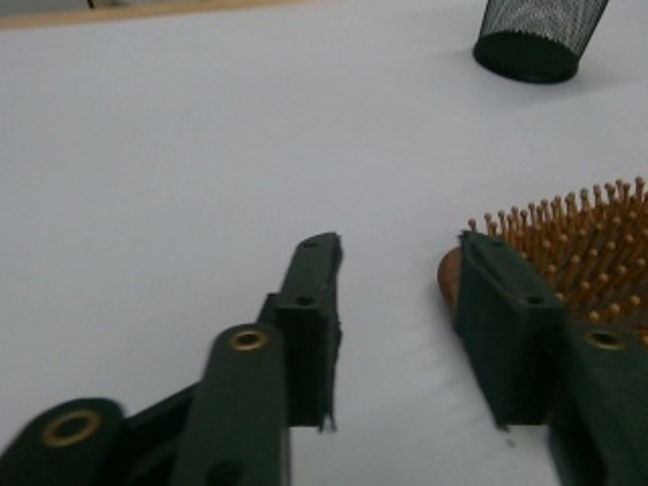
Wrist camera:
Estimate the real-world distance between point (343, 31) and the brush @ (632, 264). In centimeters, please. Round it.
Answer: 30
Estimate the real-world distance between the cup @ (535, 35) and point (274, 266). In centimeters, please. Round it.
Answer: 25
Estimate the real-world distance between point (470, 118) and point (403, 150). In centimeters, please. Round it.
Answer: 6
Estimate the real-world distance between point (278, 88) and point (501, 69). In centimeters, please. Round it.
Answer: 17
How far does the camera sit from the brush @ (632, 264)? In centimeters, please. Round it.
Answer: 17
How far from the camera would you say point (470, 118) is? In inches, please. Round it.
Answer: 11
